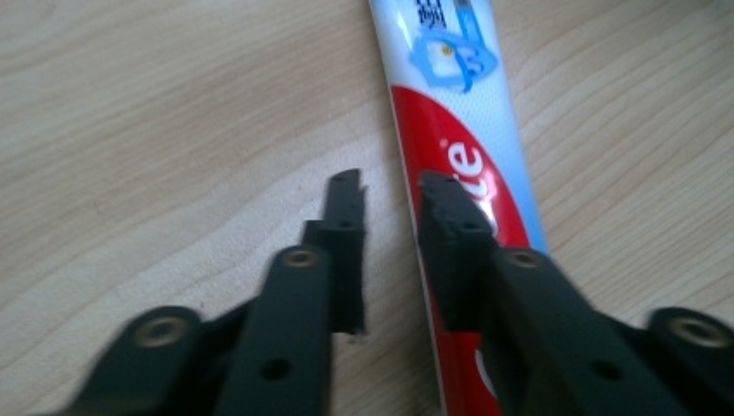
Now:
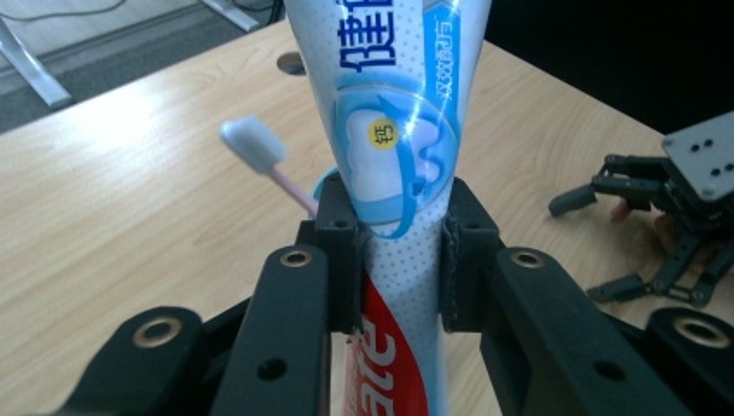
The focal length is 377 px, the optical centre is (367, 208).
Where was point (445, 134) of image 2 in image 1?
moved
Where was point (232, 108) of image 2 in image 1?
out of view
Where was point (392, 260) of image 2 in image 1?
moved
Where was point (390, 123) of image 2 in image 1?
moved
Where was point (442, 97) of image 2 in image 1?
moved
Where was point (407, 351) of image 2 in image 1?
moved
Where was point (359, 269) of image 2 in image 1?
moved
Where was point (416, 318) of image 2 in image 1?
moved
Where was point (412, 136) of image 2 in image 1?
moved
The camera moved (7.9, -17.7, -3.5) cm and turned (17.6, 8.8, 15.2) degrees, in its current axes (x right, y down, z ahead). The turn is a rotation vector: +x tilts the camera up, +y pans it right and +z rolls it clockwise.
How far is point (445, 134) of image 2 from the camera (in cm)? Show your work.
Same point in image 1: it moved, so can't triangulate
Depth: about 8.0 cm
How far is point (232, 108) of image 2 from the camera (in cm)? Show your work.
Same point in image 1: out of view, so can't triangulate
Depth: about 39.1 cm
